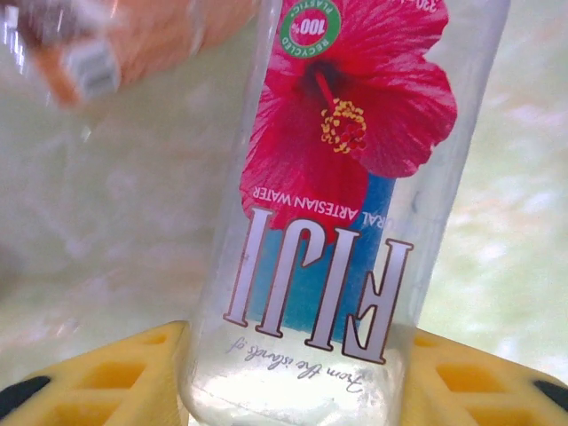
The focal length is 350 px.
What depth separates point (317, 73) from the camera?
0.217 feet

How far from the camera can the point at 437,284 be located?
0.623ft

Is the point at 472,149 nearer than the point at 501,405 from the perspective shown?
No

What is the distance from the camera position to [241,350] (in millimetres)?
65

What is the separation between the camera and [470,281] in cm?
19.5

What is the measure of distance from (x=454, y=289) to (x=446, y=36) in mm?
163

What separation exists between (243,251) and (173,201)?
10.1 centimetres

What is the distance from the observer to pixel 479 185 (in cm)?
20.0

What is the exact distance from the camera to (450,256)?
0.633ft

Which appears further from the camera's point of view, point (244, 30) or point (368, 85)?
point (244, 30)

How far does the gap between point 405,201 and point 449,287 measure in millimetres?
152

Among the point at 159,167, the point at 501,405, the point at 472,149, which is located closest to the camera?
the point at 501,405

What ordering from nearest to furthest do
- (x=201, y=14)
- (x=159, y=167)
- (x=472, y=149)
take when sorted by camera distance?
(x=201, y=14)
(x=159, y=167)
(x=472, y=149)

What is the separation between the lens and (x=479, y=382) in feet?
0.209

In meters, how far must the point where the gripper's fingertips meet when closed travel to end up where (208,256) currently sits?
0.076

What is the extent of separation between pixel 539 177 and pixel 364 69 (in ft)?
0.670

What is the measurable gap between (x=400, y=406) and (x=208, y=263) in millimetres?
113

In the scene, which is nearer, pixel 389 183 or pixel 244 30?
pixel 389 183

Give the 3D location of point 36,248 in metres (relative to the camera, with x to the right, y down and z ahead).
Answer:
(-0.103, 0.015, 0.144)

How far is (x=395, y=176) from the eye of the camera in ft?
0.209

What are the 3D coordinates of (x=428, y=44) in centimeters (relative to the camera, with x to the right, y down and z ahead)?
(2.6, -3.1, 6.3)

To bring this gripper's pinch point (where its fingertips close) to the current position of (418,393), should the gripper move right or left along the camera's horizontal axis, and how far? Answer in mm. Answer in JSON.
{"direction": "right", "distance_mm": 22}

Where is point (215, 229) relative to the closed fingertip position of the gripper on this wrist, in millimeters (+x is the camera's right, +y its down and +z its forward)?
(-33, -22, 67)

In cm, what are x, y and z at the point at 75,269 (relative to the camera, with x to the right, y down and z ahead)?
(-8.9, 2.4, 14.7)

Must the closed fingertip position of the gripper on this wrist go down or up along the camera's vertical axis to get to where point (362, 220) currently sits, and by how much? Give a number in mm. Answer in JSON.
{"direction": "up", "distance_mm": 28}

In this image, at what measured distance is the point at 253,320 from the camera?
0.065 meters

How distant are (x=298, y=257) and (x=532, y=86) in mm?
230
